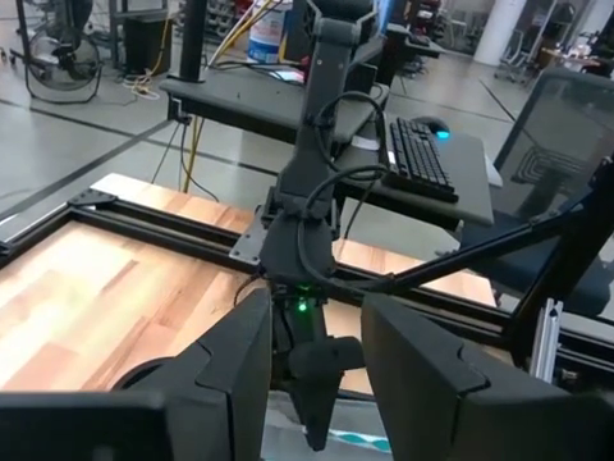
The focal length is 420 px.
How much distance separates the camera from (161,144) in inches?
116.52

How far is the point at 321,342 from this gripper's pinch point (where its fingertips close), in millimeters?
254

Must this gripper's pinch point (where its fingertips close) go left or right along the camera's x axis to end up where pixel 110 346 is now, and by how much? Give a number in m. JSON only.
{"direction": "left", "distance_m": 0.238}

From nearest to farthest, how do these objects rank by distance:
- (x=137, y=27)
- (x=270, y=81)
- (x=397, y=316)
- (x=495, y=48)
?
1. (x=397, y=316)
2. (x=270, y=81)
3. (x=137, y=27)
4. (x=495, y=48)

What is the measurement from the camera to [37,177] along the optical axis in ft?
7.464

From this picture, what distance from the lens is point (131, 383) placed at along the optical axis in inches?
16.51

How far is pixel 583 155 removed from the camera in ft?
5.584

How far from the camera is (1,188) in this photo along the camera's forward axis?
211.2 cm

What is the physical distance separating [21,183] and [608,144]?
2.807m

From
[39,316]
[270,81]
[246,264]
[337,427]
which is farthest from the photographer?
[270,81]

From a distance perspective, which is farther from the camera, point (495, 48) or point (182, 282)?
point (495, 48)

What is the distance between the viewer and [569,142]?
1684mm

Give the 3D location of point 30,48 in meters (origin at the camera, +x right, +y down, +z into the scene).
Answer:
(-2.362, -1.556, 3.361)

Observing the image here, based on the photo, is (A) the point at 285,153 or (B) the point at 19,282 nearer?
(B) the point at 19,282

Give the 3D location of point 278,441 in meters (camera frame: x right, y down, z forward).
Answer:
(-0.030, 0.213, 0.416)

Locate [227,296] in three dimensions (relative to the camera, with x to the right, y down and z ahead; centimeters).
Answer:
(-11.6, 9.5, 59.2)

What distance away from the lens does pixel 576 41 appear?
4452 mm

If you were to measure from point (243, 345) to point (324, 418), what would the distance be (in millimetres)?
361

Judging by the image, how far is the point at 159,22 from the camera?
3965 millimetres

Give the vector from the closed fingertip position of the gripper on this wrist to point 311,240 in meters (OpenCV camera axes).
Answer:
(0.000, -0.011, 0.262)

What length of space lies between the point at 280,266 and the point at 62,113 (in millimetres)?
3398

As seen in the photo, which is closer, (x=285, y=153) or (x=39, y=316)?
(x=39, y=316)

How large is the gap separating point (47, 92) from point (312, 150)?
3.748 m

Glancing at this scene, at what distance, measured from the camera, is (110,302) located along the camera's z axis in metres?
0.533

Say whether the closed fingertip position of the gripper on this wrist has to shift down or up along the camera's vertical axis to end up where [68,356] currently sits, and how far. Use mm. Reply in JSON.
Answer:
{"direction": "down", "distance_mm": 124}

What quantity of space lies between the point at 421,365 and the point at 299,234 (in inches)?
11.63

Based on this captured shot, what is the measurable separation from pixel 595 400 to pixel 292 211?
33.9 cm
